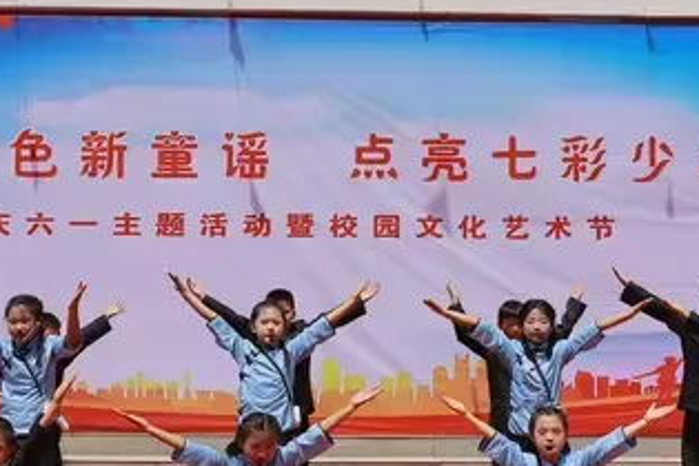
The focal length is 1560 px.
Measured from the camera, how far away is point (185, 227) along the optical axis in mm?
11709

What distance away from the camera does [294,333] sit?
28.5 feet

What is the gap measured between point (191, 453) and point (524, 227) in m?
5.50

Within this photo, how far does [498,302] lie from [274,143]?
2078 mm

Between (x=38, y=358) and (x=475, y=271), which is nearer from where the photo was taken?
(x=38, y=358)

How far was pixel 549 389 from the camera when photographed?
8.67 metres

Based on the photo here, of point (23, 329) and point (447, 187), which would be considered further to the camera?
point (447, 187)

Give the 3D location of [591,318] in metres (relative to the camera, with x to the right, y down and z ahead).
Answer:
(1.84, 0.65, 11.96)

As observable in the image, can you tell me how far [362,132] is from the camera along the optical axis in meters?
11.8

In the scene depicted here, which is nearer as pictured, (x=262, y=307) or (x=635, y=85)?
(x=262, y=307)

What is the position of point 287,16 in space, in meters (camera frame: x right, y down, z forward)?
(-0.47, -1.64, 11.77)

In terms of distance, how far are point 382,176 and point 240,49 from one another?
4.72 feet

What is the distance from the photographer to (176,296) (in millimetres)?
11729

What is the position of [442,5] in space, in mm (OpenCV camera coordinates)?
(701, -1712, 11697)

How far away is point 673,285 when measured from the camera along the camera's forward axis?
12.0 meters

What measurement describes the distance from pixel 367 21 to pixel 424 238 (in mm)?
1705

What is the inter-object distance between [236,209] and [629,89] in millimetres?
3132

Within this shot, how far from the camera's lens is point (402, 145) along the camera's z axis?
1182cm

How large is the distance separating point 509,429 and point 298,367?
126cm

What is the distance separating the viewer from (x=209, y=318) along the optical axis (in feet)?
28.9

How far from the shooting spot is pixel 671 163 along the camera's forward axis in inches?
470
